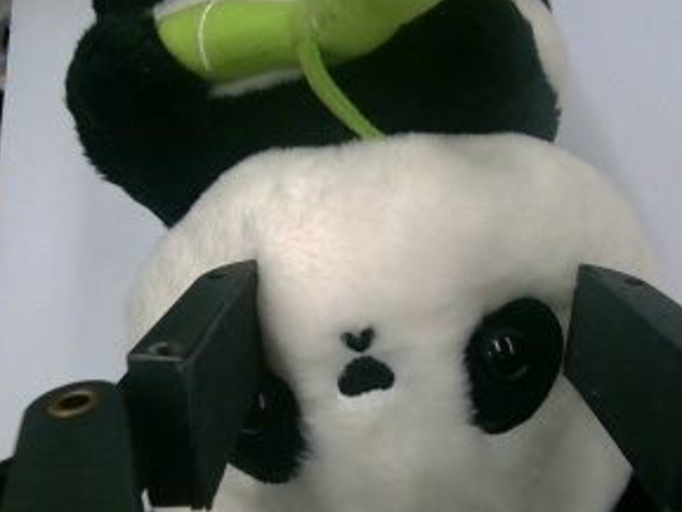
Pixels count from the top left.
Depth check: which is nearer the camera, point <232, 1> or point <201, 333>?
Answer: point <201, 333>
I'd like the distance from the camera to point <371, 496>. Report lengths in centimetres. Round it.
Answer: 11 cm
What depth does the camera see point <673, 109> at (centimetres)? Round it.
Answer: 23 cm
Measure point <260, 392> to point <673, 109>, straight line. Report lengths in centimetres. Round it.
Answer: 24 cm
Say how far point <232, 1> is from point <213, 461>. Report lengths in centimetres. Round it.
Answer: 11 cm
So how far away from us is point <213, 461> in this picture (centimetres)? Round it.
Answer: 7 cm
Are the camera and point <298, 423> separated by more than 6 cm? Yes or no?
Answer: yes
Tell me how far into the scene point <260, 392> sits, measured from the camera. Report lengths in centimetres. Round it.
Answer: 9 cm
